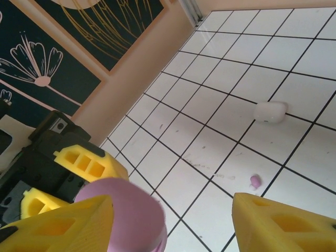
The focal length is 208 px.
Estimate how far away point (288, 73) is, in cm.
46.1
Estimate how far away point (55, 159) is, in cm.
15.9
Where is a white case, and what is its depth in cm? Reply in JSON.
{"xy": [270, 111], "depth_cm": 41.8}
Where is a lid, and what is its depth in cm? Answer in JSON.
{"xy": [128, 213], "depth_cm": 12.1}
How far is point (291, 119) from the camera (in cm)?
40.6
